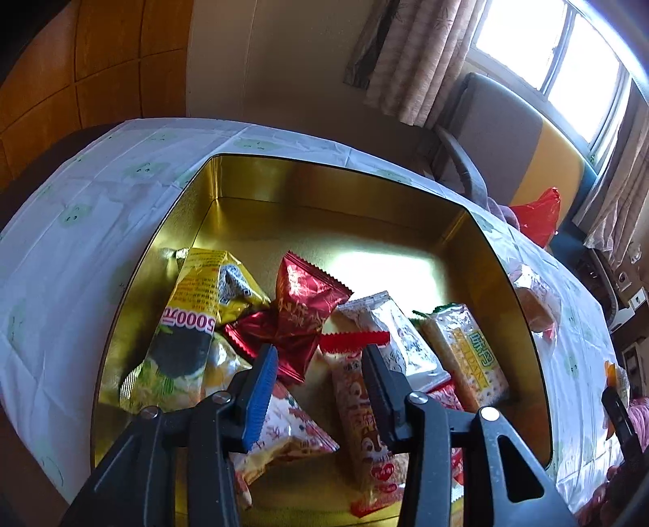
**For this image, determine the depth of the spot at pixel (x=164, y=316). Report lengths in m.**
0.115 metres.

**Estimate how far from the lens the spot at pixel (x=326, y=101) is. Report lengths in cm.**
The spot at pixel (x=326, y=101) sits about 101.6 centimetres away.

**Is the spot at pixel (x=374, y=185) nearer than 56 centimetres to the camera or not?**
Yep

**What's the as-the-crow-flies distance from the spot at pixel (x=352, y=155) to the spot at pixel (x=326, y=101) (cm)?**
Somewhere around 97.5 centimetres.

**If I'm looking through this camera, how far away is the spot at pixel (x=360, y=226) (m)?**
Around 0.248 metres.

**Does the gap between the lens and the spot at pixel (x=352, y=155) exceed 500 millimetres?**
Nope

